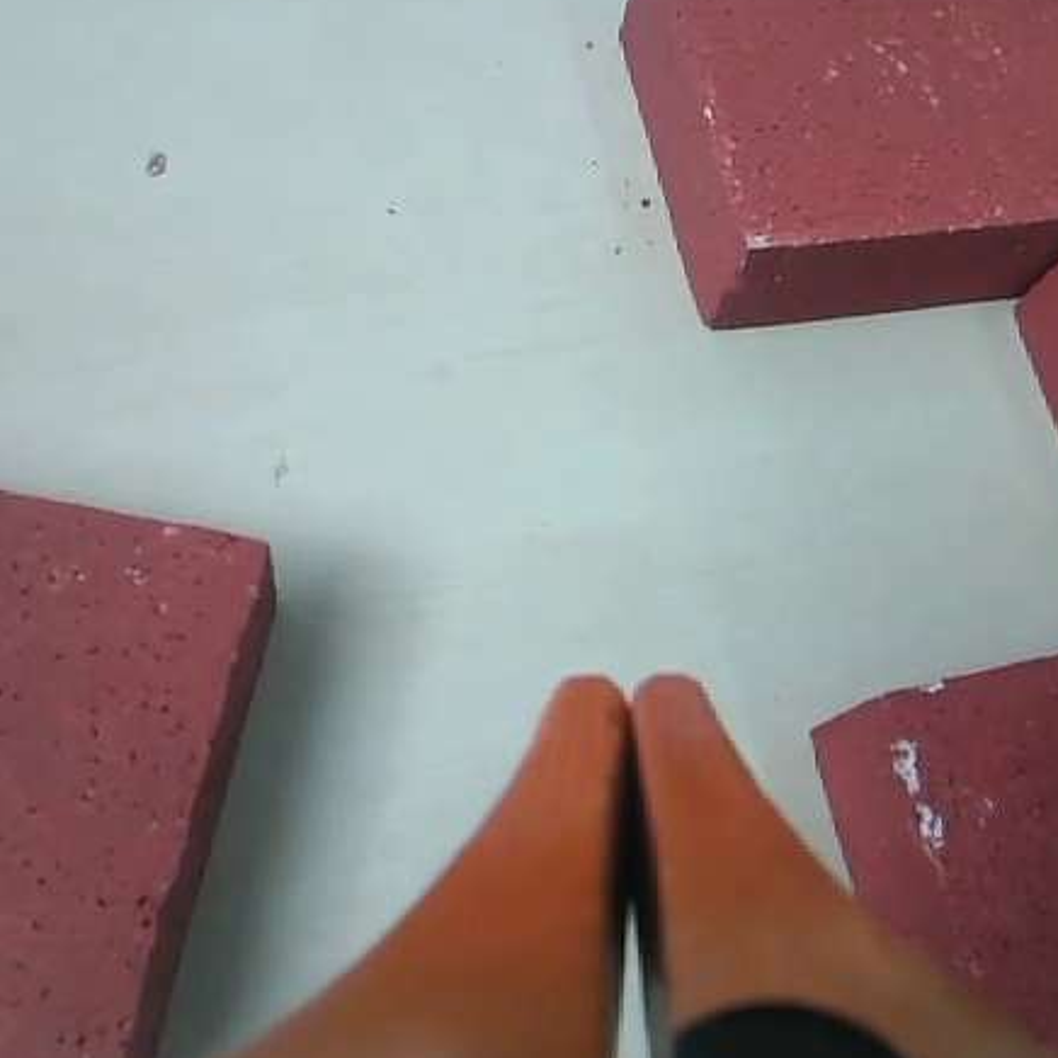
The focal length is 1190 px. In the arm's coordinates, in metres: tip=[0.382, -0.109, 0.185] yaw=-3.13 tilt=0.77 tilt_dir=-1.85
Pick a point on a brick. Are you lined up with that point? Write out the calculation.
Brick: at (49, 658)
Where the gripper would land if lowered vertically: (410, 857)
Error right in the picture ~ -0.083 m
Error up in the picture ~ 0.038 m
Picture right, in the arm's axes = (cos(yaw), sin(yaw)) = (cos(-3.13), sin(-3.13)) = (-1.000, -0.012)
Picture up, in the arm's axes = (-sin(yaw), cos(yaw)) = (0.012, -1.000)
Move = error right * picture right + error up * picture up = -0.083 * (-1.000, -0.012) + 0.038 * (0.012, -1.000) = (0.083, -0.037) m
Goal = tip + move = (0.382, -0.109) + (0.083, -0.037) = (0.465, -0.146) m
Distance to move = sqrt(0.083**2 + (-0.037)**2) = 0.091 m
Lined up (within 0.02 m)? 0.091 >= 0.02, so no
